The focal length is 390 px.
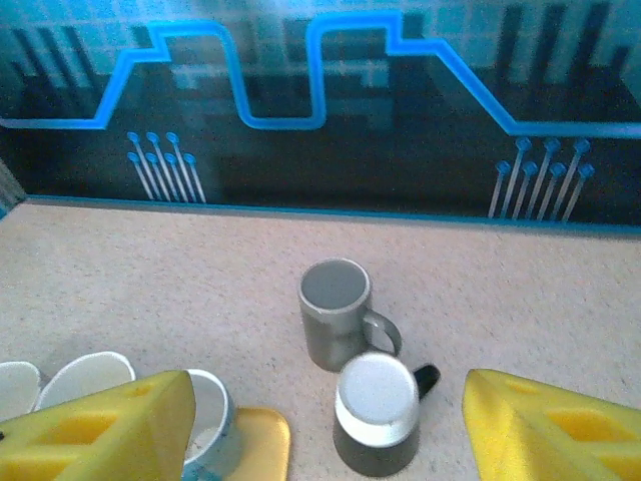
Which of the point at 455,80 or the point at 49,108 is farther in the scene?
the point at 49,108

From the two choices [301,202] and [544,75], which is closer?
[544,75]

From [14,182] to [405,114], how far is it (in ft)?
2.58

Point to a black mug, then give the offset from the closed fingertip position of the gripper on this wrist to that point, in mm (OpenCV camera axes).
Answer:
[376,426], offset (42, 111, 220)

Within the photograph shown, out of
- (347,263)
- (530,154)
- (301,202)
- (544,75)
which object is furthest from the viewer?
(301,202)

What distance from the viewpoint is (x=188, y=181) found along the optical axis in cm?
70.5

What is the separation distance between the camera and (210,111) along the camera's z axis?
600 millimetres

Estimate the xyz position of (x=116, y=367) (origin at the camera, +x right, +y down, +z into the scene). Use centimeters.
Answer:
(-19.2, 11.5, 36.5)

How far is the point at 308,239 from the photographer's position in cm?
62.0

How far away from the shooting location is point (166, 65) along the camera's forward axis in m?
0.56

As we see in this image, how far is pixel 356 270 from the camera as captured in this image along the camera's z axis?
1.365 feet

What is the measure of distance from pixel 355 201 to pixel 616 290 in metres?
0.39

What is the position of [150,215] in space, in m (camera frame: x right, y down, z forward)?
(-0.308, -0.051, 0.702)

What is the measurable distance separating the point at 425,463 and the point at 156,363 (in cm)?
33.1

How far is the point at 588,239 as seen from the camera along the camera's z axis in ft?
1.86

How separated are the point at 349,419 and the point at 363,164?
39.8 centimetres

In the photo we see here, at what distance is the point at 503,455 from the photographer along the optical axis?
0.07 metres

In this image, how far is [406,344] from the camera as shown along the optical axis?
0.47 metres
